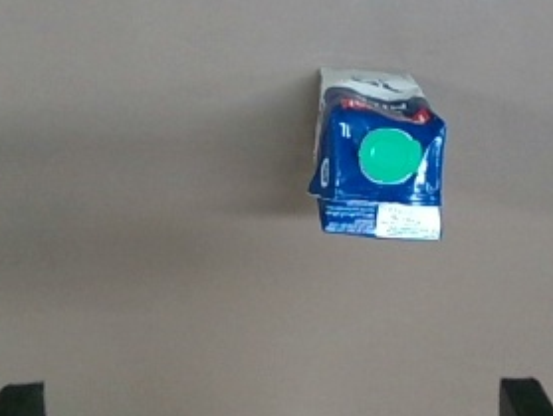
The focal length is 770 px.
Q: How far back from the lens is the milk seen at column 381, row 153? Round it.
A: 17 inches
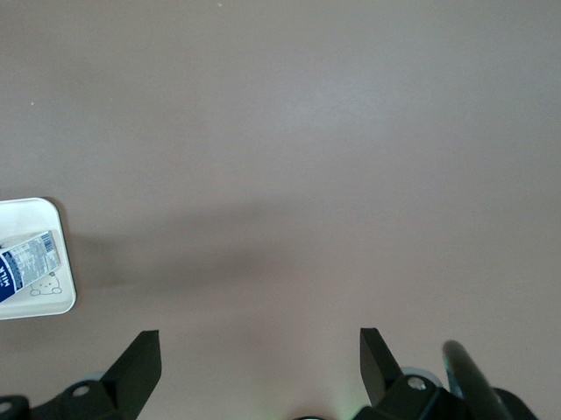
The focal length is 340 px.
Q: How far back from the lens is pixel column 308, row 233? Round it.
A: 24 inches
